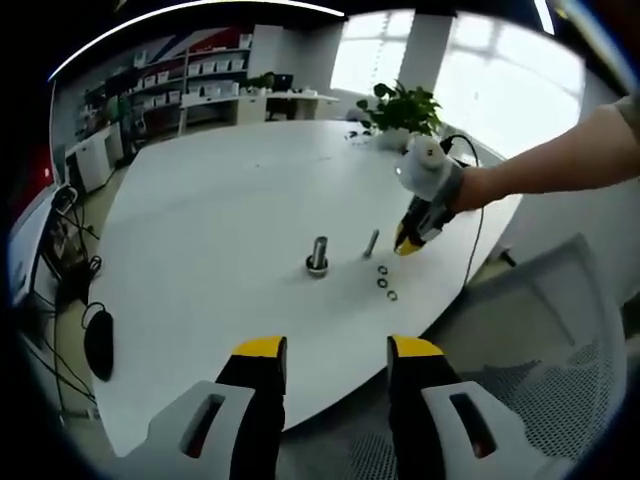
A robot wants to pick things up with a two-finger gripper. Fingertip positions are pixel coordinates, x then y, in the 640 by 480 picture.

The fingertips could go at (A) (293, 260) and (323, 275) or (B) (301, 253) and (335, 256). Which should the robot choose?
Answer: B

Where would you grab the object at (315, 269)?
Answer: [[305, 248], [332, 263]]

